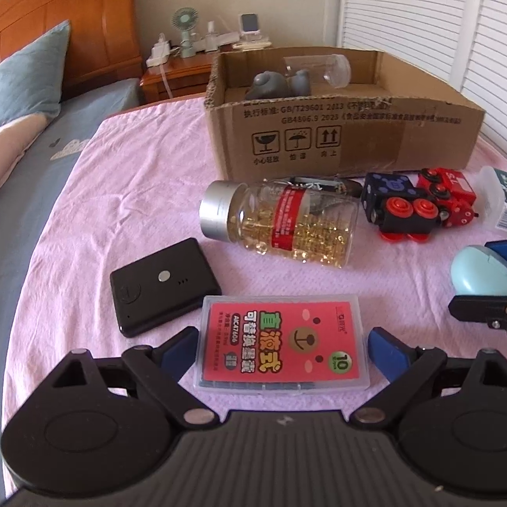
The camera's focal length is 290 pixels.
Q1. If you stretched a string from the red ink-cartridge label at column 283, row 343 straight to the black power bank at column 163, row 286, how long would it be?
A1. around 8.1 centimeters

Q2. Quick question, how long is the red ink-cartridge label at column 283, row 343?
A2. around 8.0 centimeters

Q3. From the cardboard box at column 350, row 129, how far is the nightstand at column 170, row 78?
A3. around 78.6 centimeters

